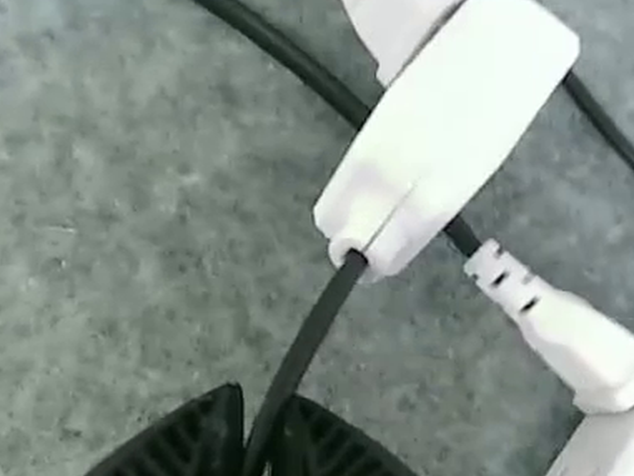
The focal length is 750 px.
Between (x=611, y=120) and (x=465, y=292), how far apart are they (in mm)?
49

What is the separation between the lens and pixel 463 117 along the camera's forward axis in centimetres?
12.3

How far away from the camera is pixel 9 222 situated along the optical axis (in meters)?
0.149

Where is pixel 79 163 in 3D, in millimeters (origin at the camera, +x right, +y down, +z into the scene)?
(-48, -15, 152)

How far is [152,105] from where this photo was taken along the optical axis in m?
0.155

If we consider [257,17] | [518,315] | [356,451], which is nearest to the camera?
[356,451]

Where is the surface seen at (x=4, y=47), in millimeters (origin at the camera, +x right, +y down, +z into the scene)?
(-63, -38, 154)

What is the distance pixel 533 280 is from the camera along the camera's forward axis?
0.139m

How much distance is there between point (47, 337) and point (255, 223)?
4.7 cm

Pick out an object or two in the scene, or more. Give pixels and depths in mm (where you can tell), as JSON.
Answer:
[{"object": "white cord plug", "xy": [546, 317]}, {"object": "black cable", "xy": [300, 350]}, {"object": "white block", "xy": [446, 125], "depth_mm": 123}]

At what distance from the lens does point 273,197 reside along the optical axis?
15.5 centimetres

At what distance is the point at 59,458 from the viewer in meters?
0.142

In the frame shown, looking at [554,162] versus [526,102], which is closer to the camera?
[526,102]

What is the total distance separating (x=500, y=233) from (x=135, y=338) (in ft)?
0.256

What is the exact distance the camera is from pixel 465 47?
12.2 centimetres

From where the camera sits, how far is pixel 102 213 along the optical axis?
151mm

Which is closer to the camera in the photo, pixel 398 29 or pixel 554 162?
pixel 398 29

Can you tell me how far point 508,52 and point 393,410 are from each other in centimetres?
7.2
